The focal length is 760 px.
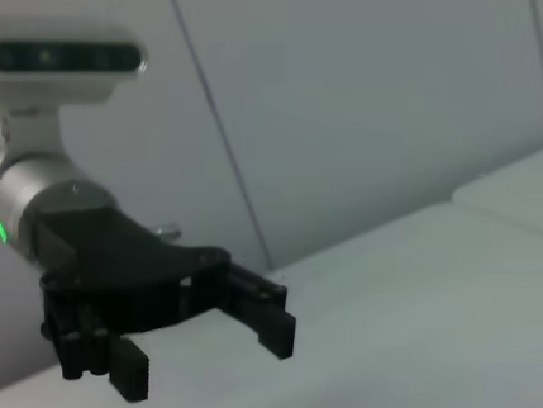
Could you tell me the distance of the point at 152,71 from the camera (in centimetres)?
80.1

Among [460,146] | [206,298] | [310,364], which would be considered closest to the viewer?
[206,298]

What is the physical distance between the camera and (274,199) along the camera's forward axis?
87.1 centimetres

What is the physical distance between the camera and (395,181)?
89.9cm

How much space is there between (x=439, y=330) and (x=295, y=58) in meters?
0.359

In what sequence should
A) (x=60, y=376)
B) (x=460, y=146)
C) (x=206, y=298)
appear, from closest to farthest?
(x=206, y=298)
(x=60, y=376)
(x=460, y=146)

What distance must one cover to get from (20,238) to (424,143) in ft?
1.872

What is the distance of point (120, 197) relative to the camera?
2.733 feet

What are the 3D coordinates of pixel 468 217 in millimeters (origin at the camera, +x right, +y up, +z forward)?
(208, -14, 794)

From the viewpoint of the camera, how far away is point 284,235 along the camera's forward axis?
88.6 cm

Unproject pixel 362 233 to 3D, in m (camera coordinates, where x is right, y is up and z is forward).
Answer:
(0.101, -0.033, 0.845)

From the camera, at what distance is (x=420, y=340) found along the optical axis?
23.55 inches

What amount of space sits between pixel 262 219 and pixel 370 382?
339mm

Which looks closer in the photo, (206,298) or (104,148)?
(206,298)

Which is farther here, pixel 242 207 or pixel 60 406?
pixel 242 207

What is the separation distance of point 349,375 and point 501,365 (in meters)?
0.118

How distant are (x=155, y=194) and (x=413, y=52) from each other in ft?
1.068

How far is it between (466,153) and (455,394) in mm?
450

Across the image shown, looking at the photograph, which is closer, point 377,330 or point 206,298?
point 206,298

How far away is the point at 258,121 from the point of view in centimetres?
84.1

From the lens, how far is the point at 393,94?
2.844ft

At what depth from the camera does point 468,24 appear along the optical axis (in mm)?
864

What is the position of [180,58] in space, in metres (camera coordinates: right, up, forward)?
(-0.092, 0.148, 0.804)
